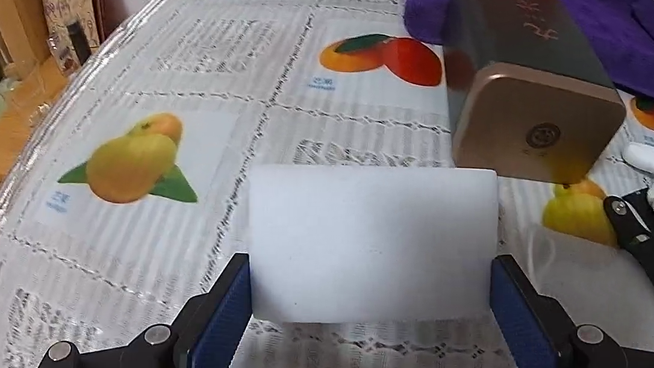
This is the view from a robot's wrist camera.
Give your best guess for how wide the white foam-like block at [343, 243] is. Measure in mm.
46mm
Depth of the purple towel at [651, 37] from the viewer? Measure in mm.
353mm
